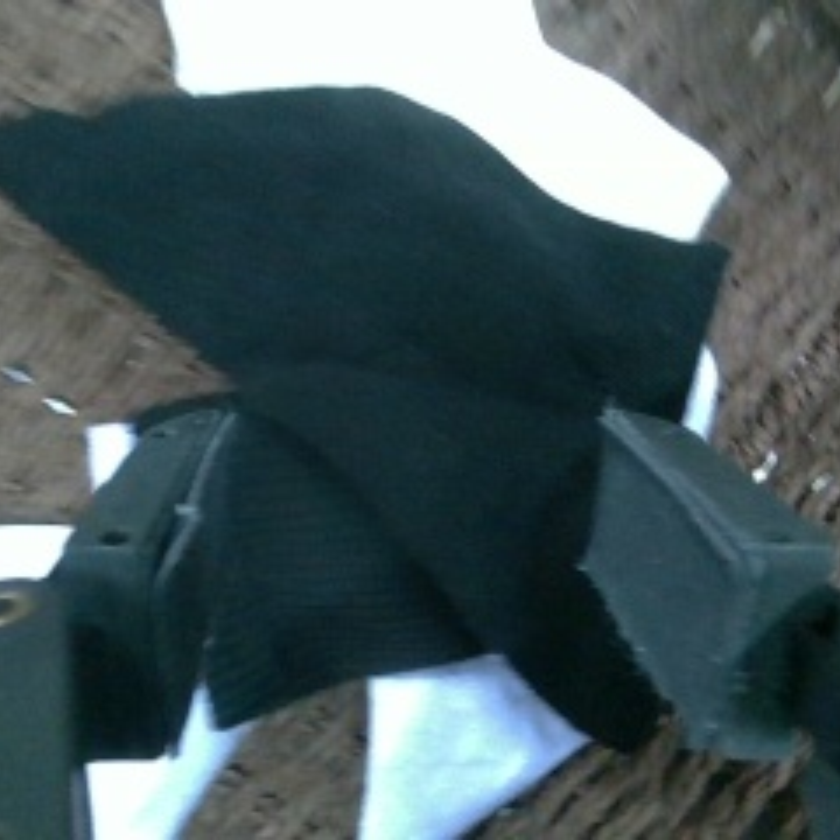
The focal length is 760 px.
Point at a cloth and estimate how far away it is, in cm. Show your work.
Location: (425, 313)
Edge pixels: (308, 689), (345, 88)
Span in the image = √((345 - 308)² + (689 - 88)²) = 602 px
True span ≈ 12.8 cm
Distance from the camera = focal length · true span / span in the image = 760 · 12.8 / 602 = 16.2 cm
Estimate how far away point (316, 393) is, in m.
0.16
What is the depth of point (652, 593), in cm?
8.6
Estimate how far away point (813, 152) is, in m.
0.19
